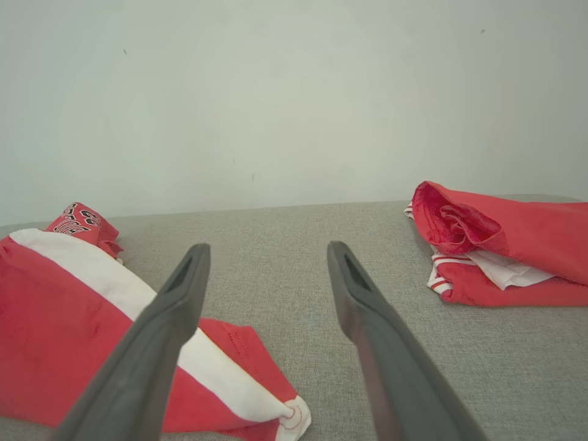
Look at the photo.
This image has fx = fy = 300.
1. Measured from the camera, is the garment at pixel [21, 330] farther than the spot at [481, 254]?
Nope.
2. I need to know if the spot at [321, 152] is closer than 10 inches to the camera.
Nope.
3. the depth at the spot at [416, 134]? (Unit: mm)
Its depth is about 517 millimeters.
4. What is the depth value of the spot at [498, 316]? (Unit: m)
I'd estimate 0.225 meters.
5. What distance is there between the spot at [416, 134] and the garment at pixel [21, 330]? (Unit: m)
My estimate is 0.558 meters.
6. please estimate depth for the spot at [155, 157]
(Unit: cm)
Roughly 57.3 centimeters from the viewpoint.
